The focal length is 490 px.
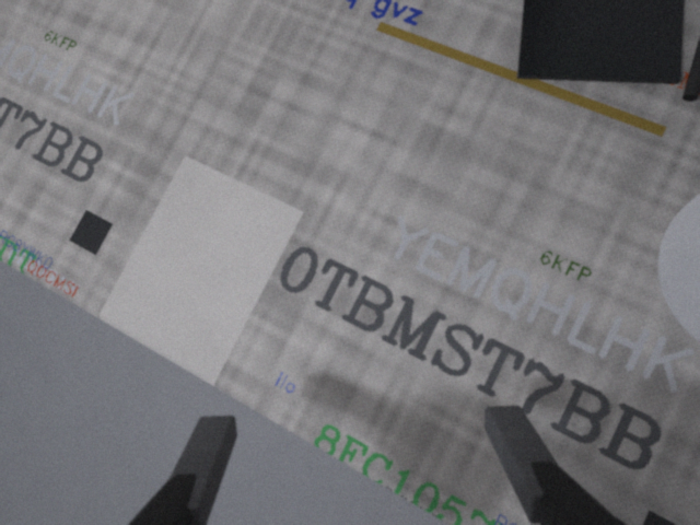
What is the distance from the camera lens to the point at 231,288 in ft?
0.601

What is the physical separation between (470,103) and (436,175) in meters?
0.030

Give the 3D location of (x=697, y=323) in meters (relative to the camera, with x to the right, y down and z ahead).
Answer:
(0.101, 0.018, 0.143)

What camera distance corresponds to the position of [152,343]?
0.185m

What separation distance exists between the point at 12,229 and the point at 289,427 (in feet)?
0.462

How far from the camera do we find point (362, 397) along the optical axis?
0.556ft

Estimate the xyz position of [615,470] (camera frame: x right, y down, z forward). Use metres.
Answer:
(0.083, 0.065, 0.154)

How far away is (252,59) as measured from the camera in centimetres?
19.7

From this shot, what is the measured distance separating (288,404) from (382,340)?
0.040 metres

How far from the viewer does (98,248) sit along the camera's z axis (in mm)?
194

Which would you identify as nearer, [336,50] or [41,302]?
[336,50]

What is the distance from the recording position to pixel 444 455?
6.39 inches

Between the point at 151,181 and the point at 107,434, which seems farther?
the point at 107,434

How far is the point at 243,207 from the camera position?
7.38 inches

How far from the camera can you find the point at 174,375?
86.2 cm

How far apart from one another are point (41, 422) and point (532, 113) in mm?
1008

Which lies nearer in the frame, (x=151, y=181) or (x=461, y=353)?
(x=461, y=353)
